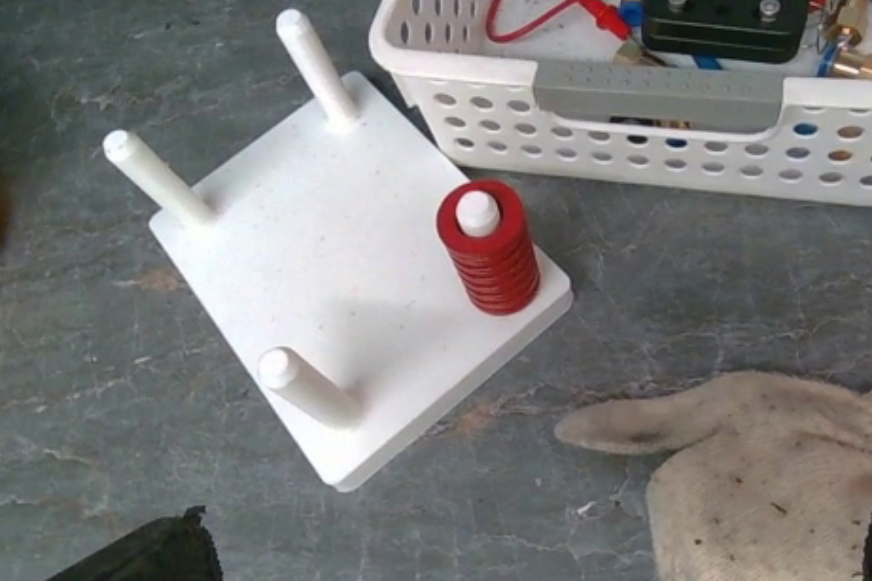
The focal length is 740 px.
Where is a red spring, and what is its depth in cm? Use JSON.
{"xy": [494, 264], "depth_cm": 24.4}
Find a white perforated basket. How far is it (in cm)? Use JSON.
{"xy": [852, 140], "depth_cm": 25.3}
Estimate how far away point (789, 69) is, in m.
0.324
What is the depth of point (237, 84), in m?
0.376
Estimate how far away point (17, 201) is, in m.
0.365
